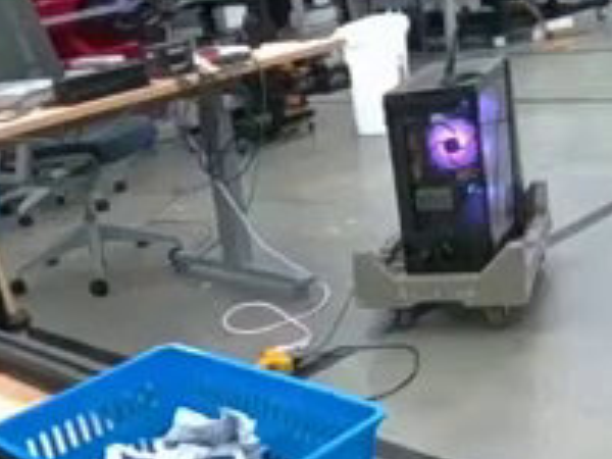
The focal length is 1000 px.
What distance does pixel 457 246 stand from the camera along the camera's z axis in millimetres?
2515

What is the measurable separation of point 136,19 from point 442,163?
136.3cm

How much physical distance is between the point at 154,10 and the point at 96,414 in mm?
2936

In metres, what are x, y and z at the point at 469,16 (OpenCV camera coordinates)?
(0.688, -0.903, 4.350)

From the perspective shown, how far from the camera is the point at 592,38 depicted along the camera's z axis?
176.40 inches

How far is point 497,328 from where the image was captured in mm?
2426

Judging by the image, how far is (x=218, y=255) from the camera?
3202 millimetres

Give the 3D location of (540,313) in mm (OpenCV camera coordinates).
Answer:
(569, 209, 2468)

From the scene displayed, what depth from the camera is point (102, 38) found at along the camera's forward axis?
3.43 metres

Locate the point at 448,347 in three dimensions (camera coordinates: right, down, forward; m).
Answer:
(0.331, 0.280, 2.360)

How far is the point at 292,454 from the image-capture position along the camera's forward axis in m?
0.45

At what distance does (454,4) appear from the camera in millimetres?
4280

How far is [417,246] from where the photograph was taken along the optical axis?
2546 millimetres

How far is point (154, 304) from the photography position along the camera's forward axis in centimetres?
291.9
